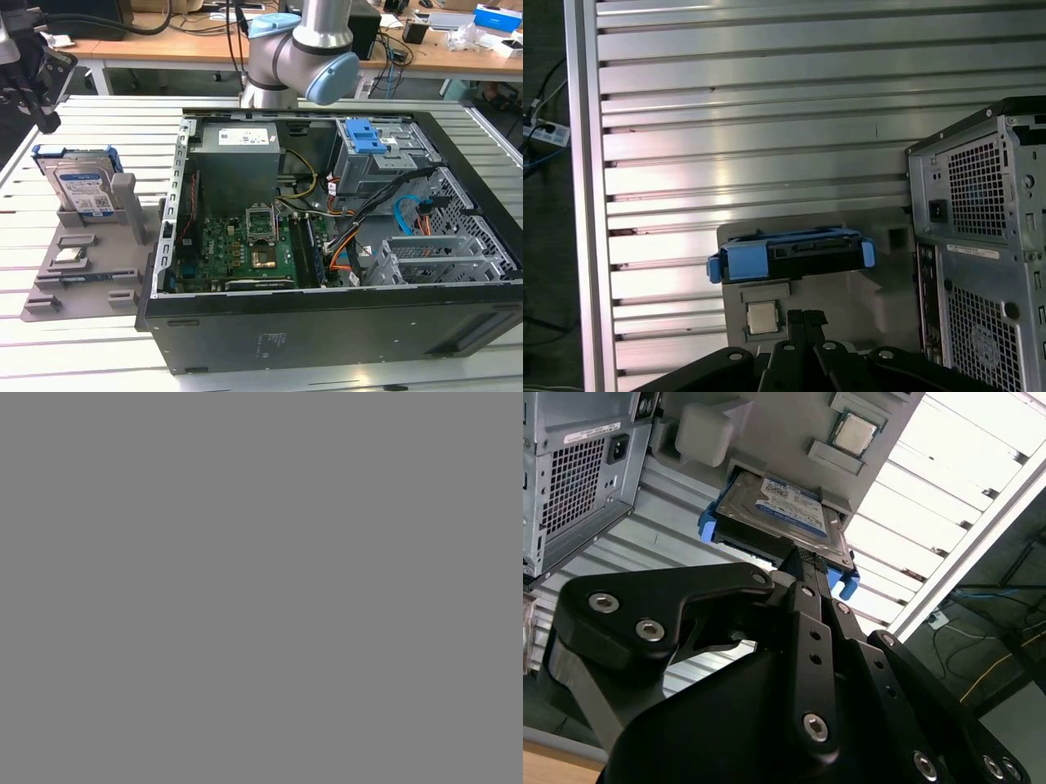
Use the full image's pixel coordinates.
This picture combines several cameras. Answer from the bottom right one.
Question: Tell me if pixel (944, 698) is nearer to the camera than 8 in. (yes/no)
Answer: Yes.

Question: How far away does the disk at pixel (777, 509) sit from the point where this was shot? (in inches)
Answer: 9.9 in.

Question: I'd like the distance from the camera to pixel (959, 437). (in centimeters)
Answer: 31.8 cm.

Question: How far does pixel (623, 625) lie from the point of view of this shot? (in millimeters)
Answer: 70 mm.

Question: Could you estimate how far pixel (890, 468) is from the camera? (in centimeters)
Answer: 33.6 cm.

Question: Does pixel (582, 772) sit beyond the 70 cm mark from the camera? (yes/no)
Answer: Yes.

